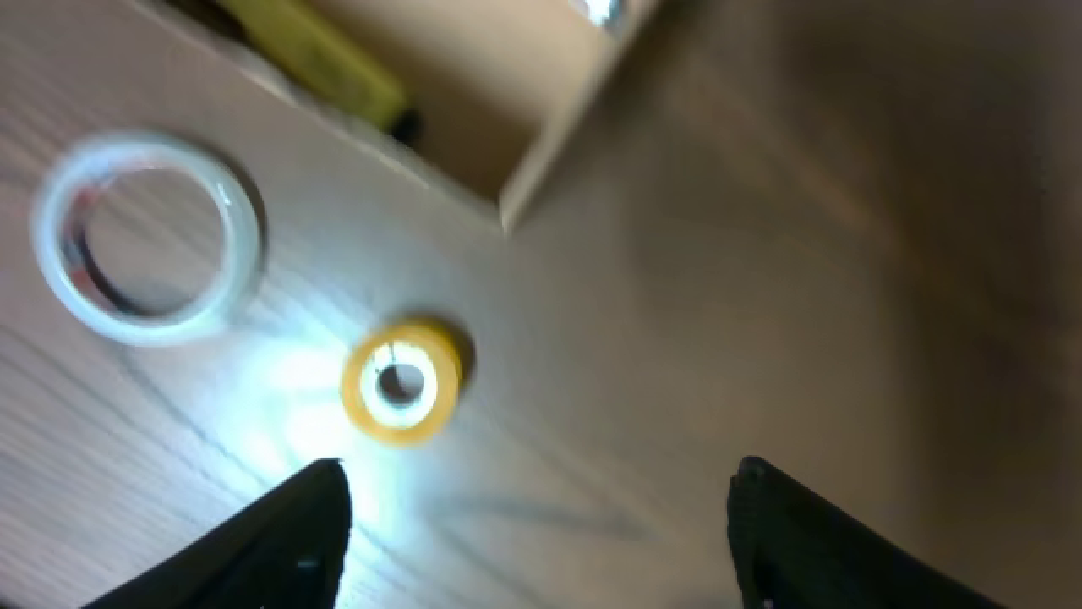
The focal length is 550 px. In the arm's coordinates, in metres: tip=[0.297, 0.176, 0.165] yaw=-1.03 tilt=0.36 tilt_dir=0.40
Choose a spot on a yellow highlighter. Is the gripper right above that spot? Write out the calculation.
Yellow highlighter: at (310, 49)
Where the gripper would land: (518, 348)
Error right in the image: about -0.096 m
Error up in the image: about 0.139 m
Image right, in the arm's axes = (cos(yaw), sin(yaw)) = (cos(-1.03), sin(-1.03)) = (0.515, -0.857)
Image up, in the arm's axes = (-sin(yaw), cos(yaw)) = (0.857, 0.515)
Move = error right * image right + error up * image up = -0.096 * (0.515, -0.857) + 0.139 * (0.857, 0.515) = (0.070, 0.154) m
Target = tip + move = (0.297, 0.176) + (0.070, 0.154) = (0.367, 0.330) m
Length of the move = sqrt(0.070^2 + 0.154^2) = 0.169 m
Lined up (within 0.02 m)? 0.169 >= 0.02, so no
